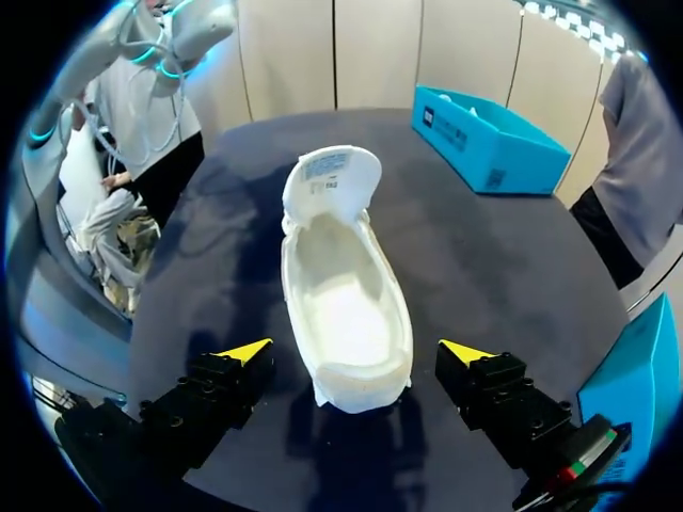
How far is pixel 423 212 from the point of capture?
0.35 m

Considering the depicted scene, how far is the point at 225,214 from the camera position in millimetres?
349

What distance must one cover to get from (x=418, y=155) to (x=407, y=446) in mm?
537

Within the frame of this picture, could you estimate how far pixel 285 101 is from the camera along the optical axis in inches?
49.99

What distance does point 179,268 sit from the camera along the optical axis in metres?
0.28

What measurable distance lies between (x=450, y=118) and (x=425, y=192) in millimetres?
211

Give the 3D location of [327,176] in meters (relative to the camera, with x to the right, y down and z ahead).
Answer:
(-0.021, -0.063, 0.154)

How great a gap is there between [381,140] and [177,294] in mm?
554

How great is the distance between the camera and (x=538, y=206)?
38.2 cm

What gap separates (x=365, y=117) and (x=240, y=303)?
26.47 inches

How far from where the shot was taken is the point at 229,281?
27.0 centimetres

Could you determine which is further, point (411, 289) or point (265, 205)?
point (265, 205)

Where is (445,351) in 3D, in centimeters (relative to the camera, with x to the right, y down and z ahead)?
(4.4, 4.4, 9.8)

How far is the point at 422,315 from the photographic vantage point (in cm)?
24.5

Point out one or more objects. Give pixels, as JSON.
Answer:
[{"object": "white shoe", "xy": [347, 300]}]

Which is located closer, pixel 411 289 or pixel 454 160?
pixel 411 289

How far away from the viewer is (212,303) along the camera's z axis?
0.817 ft

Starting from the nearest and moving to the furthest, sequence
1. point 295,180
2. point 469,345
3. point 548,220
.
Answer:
point 295,180
point 469,345
point 548,220
